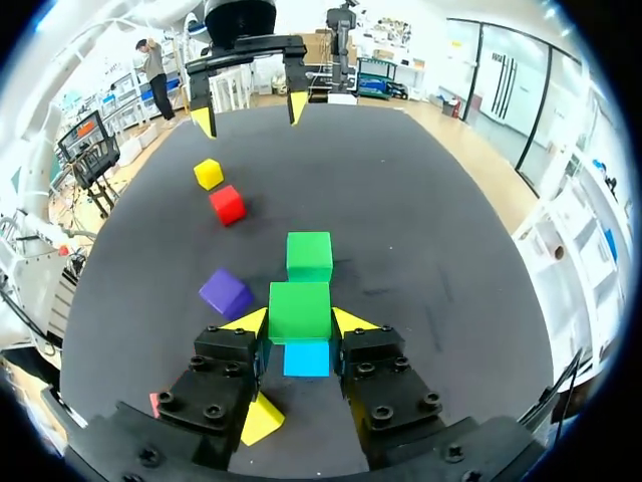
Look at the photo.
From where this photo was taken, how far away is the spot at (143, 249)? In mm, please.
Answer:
214
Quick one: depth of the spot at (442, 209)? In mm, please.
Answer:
253
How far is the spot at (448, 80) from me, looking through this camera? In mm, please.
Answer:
2888
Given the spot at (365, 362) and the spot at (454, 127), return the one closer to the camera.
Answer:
spot at (365, 362)
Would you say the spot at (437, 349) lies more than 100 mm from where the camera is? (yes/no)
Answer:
yes
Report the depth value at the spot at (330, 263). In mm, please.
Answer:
138
